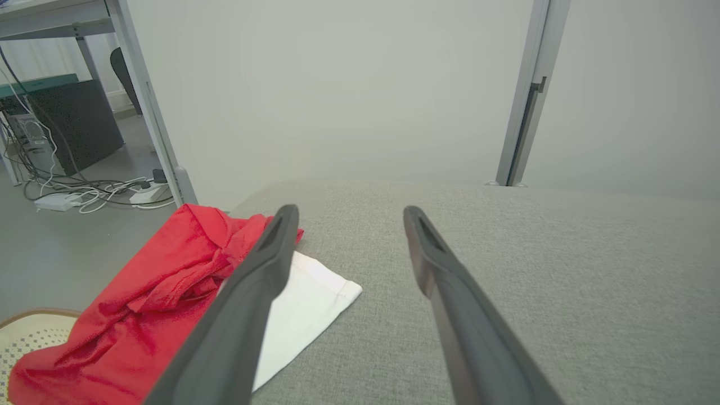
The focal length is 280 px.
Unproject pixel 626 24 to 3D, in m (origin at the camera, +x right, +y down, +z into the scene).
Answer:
(0.535, -0.341, 0.520)

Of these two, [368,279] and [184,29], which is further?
[184,29]

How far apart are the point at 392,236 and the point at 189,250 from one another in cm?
22.4

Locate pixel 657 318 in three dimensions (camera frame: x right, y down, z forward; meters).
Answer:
(0.249, 0.105, 0.215)

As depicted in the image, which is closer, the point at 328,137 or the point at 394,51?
the point at 394,51

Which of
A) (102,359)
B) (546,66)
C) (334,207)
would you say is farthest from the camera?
(546,66)

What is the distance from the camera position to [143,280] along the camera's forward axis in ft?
0.818

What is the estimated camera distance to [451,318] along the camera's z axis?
2.61 inches

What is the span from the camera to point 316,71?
68.8 cm

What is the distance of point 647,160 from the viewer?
627mm

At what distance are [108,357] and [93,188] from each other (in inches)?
60.39

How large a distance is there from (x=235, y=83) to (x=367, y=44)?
37.8 cm

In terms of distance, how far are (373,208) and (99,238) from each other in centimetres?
119.7

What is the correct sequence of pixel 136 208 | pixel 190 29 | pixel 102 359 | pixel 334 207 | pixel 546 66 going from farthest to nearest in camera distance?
pixel 136 208 > pixel 190 29 > pixel 546 66 > pixel 334 207 > pixel 102 359

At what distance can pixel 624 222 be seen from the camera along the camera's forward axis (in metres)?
0.335

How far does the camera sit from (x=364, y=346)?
218 millimetres

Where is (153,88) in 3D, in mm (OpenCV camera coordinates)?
(-620, -317, 803)

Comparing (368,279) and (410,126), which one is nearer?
(368,279)

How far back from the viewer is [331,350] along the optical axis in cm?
21.6

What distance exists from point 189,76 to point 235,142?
0.213 meters

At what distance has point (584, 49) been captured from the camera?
0.557 m

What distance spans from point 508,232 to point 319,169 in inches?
23.27

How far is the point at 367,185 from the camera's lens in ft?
1.579
